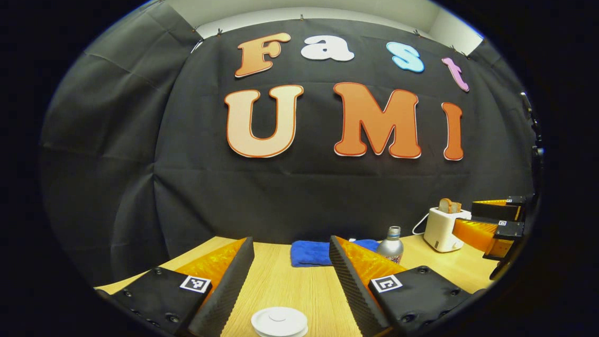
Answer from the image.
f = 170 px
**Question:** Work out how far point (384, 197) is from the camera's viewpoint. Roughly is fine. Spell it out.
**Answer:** Fifty-nine centimetres.

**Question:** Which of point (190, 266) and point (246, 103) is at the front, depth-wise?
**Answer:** Point (190, 266).

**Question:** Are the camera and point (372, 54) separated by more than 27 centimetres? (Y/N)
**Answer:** Y.

